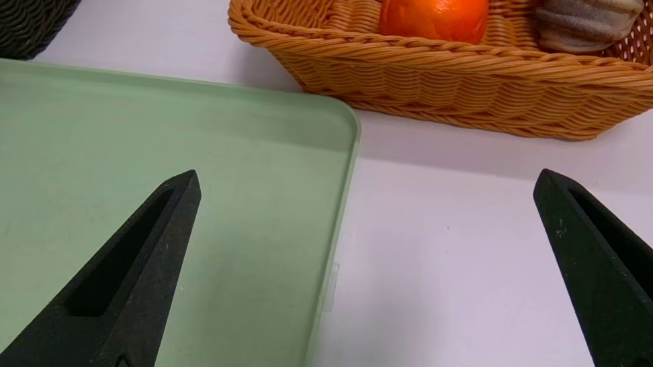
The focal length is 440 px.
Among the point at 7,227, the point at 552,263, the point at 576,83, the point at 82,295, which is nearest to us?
the point at 82,295

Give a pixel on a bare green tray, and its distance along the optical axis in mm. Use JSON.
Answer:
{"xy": [63, 160], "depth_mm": 320}

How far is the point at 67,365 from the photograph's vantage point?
0.062 m

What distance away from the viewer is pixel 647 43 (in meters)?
0.294

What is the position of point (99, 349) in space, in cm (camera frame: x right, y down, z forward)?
(-3.5, 2.5, 6.5)

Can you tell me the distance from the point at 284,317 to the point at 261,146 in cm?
12.9

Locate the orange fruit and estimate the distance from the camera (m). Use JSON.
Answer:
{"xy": [434, 0], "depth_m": 0.285}

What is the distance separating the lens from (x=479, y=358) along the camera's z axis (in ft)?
0.757

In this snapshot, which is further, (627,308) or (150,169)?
(150,169)

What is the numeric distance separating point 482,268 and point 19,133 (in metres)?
0.352

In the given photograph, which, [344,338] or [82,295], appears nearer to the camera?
[82,295]

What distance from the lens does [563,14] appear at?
0.322 metres

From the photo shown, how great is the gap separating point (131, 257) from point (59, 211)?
0.252 metres

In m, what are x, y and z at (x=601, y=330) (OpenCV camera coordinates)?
(0.055, 0.029, 0.085)

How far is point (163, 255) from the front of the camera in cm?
9.3

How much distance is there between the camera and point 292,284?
10.15 inches

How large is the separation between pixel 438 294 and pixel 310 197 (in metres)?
0.102

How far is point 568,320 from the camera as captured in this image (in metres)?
0.240

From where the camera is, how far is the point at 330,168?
306 millimetres
